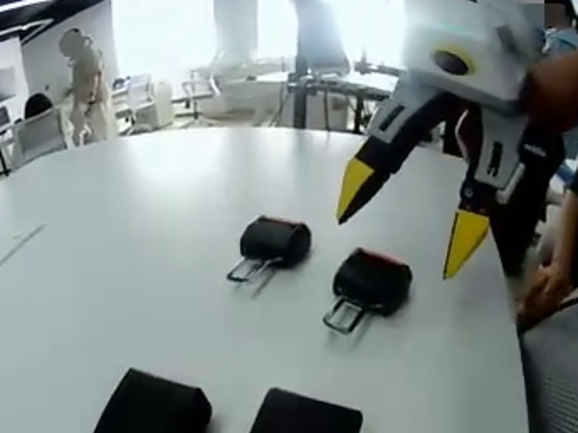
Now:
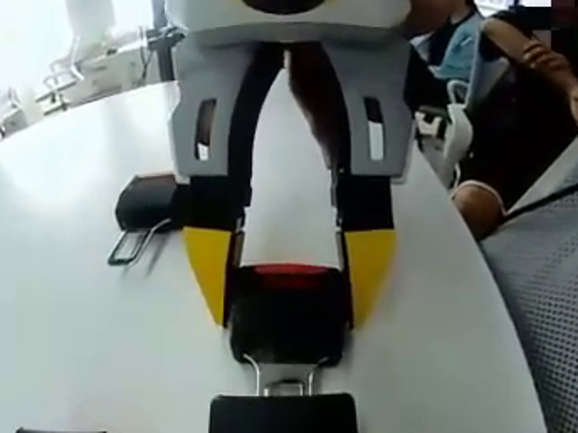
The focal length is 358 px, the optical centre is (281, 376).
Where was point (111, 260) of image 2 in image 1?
[229, 276]
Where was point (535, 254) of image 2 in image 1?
[565, 348]
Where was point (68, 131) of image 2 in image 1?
[199, 147]
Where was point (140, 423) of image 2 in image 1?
[221, 397]
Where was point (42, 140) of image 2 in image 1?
[174, 147]
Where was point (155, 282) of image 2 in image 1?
[258, 300]
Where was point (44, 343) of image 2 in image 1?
[155, 318]
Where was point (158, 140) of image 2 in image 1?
[280, 181]
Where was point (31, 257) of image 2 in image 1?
[154, 248]
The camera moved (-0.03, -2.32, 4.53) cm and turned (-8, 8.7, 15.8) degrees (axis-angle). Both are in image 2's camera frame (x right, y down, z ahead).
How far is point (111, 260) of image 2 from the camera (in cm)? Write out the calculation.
In image 1: (229, 276)
Lens distortion: too large to triangulate
Estimated depth ≈ 19.0 cm
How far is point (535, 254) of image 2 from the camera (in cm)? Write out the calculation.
In image 1: (565, 348)
Lens distortion: too large to triangulate
Estimated depth ≈ 16.4 cm
